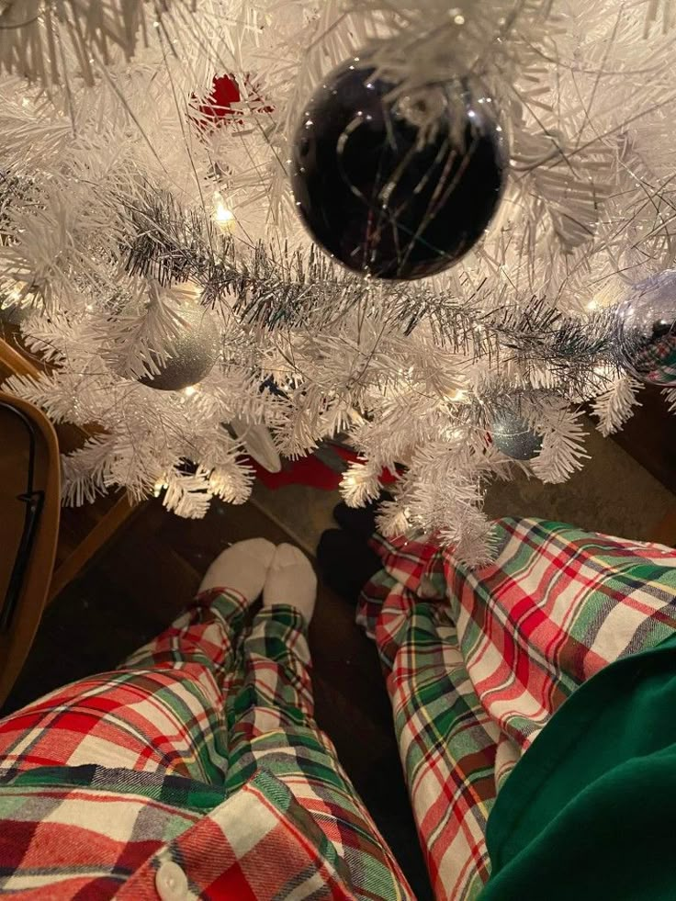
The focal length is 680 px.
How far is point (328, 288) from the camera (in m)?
0.397
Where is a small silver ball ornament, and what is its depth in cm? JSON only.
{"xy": [187, 351], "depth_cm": 44.4}
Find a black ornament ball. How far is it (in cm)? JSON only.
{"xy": [398, 170], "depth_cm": 23.2}
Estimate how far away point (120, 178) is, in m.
0.351
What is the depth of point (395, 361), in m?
0.493
